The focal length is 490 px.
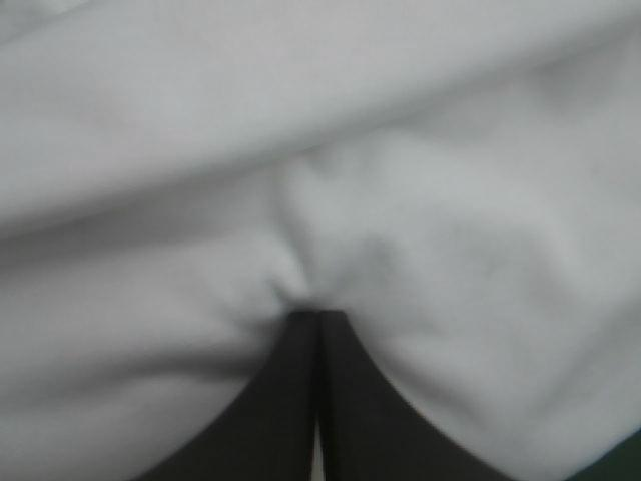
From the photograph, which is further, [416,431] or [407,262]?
[407,262]

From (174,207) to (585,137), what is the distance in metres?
0.108

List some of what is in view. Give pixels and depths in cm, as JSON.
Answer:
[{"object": "T-shirt", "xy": [451, 199], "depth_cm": 12.3}]

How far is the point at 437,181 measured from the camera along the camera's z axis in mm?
123

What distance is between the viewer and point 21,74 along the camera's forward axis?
10.1 centimetres

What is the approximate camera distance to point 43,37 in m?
0.102

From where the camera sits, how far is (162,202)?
0.111 metres

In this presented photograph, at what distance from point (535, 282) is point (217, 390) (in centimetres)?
8.5

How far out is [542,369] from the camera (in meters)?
0.133

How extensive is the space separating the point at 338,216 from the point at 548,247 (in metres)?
0.056

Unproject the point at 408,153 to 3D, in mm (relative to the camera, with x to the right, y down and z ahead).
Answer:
(23, -15, 122)

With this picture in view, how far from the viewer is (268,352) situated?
119 mm

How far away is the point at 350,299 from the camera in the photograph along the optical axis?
0.398 feet

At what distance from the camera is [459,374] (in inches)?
5.04

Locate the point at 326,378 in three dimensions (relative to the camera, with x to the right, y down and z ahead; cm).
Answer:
(0.2, 3.0, 9.2)

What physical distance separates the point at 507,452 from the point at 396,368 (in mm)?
42

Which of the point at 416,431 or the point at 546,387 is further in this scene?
the point at 546,387
